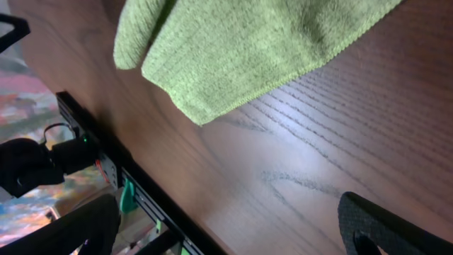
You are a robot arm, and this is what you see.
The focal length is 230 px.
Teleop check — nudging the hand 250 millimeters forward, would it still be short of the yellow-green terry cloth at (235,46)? nope
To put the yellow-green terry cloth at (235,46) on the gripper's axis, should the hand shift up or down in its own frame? up
